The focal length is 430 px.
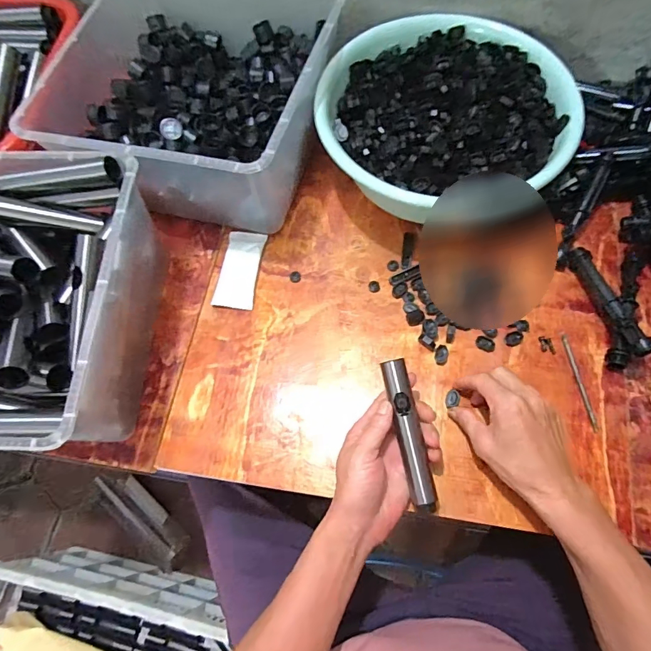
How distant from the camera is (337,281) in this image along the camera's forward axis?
54.2 cm

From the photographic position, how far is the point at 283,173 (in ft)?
1.71

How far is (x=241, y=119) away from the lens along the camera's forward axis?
1.877 feet

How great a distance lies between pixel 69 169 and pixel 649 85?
69.5 centimetres

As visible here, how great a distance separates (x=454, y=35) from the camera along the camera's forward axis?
562 millimetres

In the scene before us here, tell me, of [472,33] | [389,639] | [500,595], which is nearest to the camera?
[389,639]

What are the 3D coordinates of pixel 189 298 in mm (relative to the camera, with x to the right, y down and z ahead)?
(-169, -32, 555)

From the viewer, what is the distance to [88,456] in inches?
19.50

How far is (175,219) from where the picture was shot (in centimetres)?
60.0

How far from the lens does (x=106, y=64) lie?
578mm

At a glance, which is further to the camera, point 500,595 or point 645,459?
point 500,595

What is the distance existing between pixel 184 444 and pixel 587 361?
1.516 ft

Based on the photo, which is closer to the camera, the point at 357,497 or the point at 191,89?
the point at 357,497

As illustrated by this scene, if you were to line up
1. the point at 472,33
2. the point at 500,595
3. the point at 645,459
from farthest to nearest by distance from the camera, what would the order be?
the point at 472,33 → the point at 500,595 → the point at 645,459

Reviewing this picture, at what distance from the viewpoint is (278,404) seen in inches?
19.20

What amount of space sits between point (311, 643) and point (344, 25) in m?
0.72

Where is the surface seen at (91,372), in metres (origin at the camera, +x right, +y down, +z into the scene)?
(-0.214, 0.044, 0.408)

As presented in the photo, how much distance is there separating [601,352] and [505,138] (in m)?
0.28

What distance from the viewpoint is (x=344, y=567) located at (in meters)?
0.38

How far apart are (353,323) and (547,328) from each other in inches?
8.93

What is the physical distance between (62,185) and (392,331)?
39.7cm

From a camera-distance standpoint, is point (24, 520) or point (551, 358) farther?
point (24, 520)

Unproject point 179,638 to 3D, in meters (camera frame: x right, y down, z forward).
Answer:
(-0.296, 0.642, 0.869)
